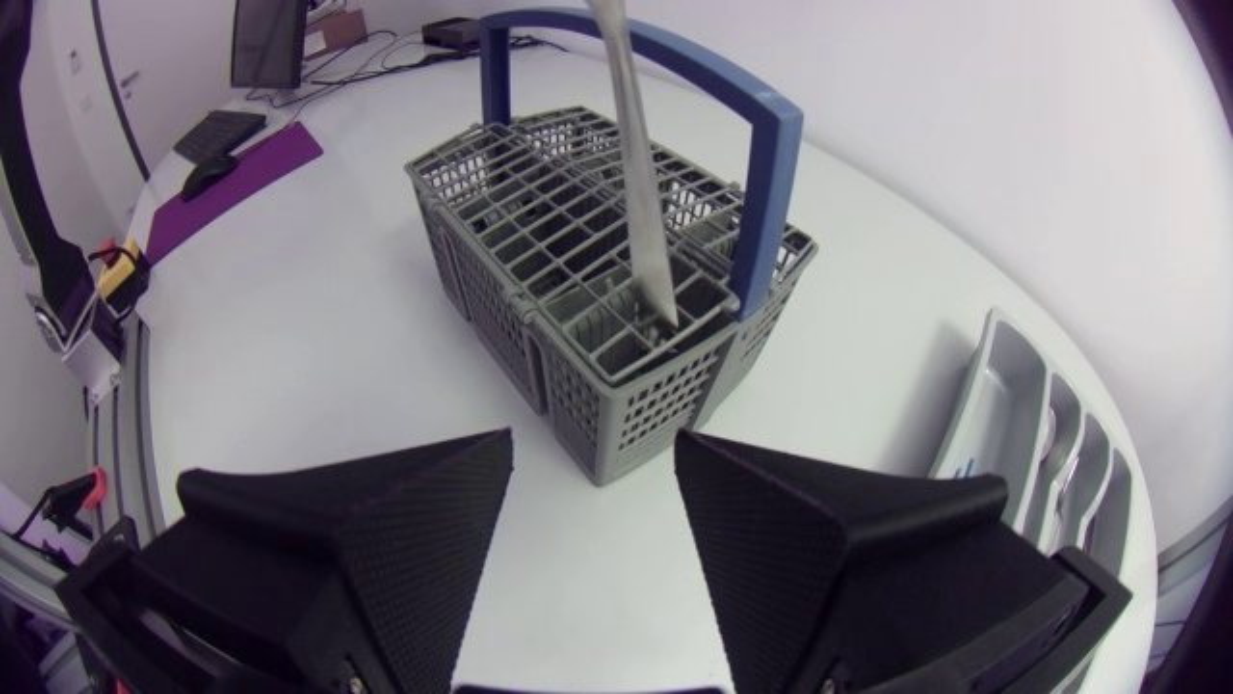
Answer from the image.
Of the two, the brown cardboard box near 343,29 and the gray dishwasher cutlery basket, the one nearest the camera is the gray dishwasher cutlery basket.
